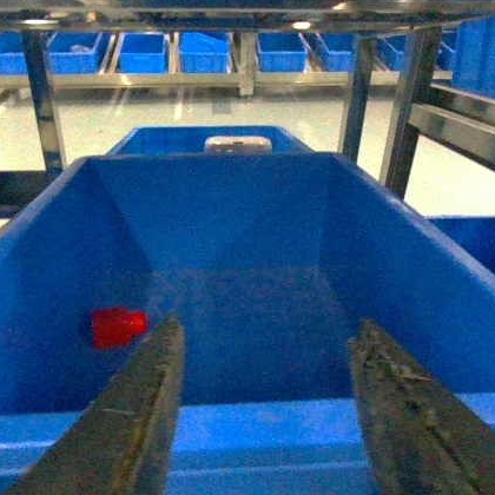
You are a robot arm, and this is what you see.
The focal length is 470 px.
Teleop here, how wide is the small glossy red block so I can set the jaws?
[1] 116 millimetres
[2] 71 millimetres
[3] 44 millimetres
3
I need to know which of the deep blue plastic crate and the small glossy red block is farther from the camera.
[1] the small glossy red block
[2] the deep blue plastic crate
1
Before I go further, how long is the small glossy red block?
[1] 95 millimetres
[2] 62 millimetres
2
